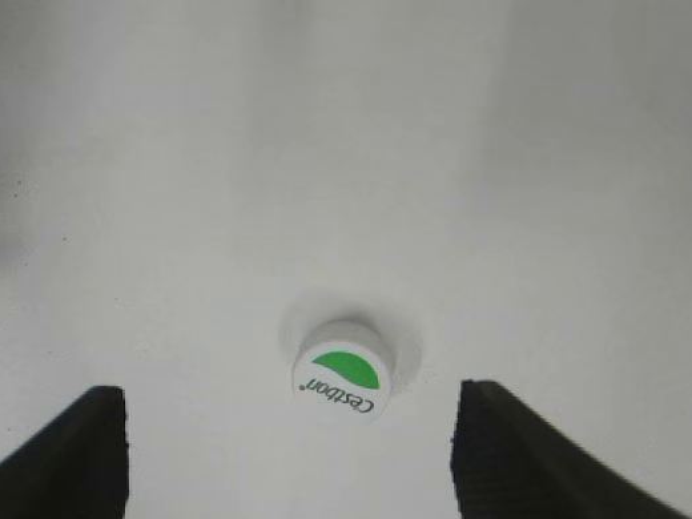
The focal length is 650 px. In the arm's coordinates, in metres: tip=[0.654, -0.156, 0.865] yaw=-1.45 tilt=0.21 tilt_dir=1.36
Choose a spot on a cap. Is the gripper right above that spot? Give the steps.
Cap: pixel (340, 373)
Going straight down, the gripper lands at: (336, 298)
Error right in the image ≈ 0.002 m
Error up in the image ≈ -0.021 m
Image right, in the arm's axes = (cos(yaw), sin(yaw)) = (cos(-1.45), sin(-1.45)) = (0.121, -0.993)
Image up, in the arm's axes = (-sin(yaw), cos(yaw)) = (0.993, 0.121)
Move = error right × image right + error up × image up = 0.002 × (0.121, -0.993) + (-0.021) × (0.993, 0.121) = (-0.021, -0.005) m
Goal = tip + move = (0.654, -0.156) + (-0.021, -0.005) = (0.633, -0.161) m
Distance to move = √((-0.021)² + (-0.005)²) = 0.022 m
Lined up (within 0.02 m)? 0.022 ≥ 0.02, so no
